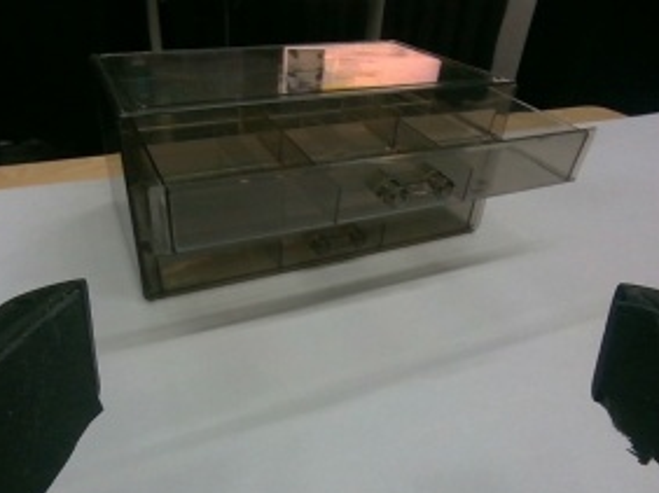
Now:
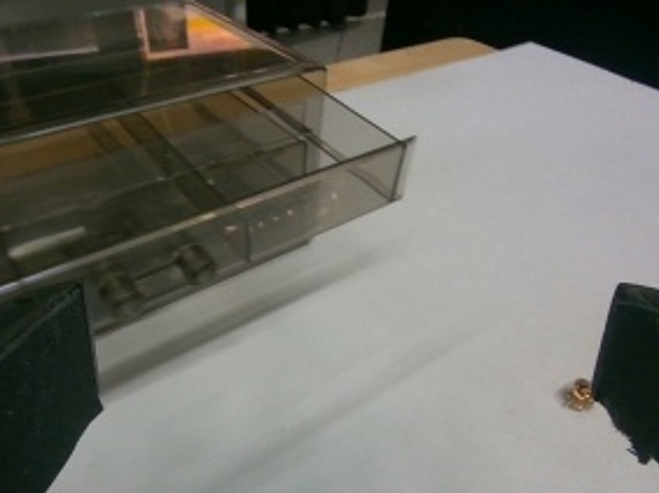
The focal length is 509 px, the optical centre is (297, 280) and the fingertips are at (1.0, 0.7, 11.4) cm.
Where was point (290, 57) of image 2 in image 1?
[484, 72]
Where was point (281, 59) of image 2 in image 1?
[475, 75]
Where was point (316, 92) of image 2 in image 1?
[504, 99]
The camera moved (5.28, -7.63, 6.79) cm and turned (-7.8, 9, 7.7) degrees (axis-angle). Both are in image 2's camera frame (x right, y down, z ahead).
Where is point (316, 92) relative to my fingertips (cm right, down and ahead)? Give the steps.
Same point in image 1: (504, 99)
Lens distortion: small
Corrected for the turn = (504, 99) rotated by (7.8, -9, -7.7) degrees = (395, 6)
Shift in y = 6 - 92 = -86 px
Pixels from centre = 6 - 280 = -274 px
Depth = (focal length · move down - pixels from centre · move ahead) / shift = (509 · (-7.63) - (-274) · 6.79) / (-86) = (-3883.67 - (-1860.46)) / (-86) = -2023.21 / (-86) = 23.5 cm
Right of the camera = (x - centre x) · depth / focal length = (316 - 297) · 23.5 / 509 = 0.9 cm
Down from the camera = (y - centre y) · depth / focal length = (92 - 280) · 23.5 / 509 = -8.7 cm
Offset = (right, down, depth) - fingertips = (0.9, -8.7, 23.5) - (1.0, 0.7, 11.4) = (-0.1, -9.4, 12.1) cm
If I closed now, would that point be between the fingertips? no
